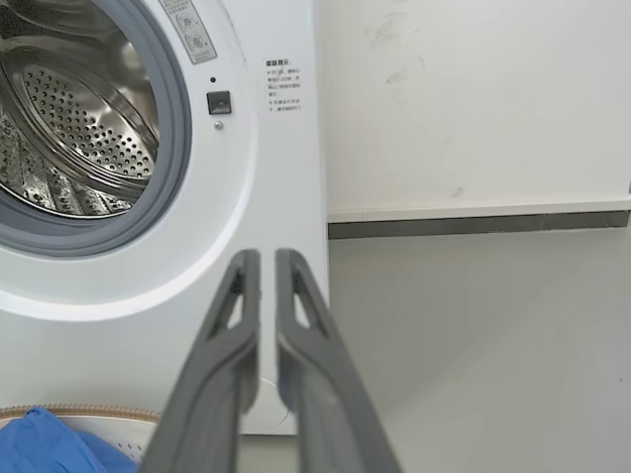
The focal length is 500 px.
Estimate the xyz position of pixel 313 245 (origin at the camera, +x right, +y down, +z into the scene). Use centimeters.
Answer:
(-0.4, 0.8, 52.1)

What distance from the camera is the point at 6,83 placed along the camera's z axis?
82.3 centimetres

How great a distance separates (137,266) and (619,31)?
98.5cm

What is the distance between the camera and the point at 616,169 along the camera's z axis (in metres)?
1.127

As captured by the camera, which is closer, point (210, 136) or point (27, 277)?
point (210, 136)

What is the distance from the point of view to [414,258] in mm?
1124

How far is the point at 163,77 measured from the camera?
46.0 centimetres

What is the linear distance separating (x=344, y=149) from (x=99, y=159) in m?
0.514

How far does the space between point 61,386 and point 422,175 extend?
831mm

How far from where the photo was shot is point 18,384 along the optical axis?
639mm

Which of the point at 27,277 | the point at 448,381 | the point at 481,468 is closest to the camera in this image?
the point at 27,277

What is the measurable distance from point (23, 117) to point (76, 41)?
0.177m

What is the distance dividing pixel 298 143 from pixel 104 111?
0.539 m

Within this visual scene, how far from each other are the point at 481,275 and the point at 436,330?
0.205 metres

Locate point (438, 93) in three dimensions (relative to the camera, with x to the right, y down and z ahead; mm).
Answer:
(246, -294, 1047)

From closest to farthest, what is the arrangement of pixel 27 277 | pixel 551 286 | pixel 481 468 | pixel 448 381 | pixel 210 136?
pixel 210 136
pixel 27 277
pixel 481 468
pixel 448 381
pixel 551 286

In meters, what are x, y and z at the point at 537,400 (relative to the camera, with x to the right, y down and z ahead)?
(0.320, 0.239, 0.761)

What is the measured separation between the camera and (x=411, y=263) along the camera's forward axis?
1.102m

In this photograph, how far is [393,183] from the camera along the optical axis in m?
1.140

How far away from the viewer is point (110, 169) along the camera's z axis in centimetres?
89.6

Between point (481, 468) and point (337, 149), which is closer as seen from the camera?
point (481, 468)

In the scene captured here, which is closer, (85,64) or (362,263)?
(85,64)

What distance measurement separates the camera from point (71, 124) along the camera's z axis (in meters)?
0.858
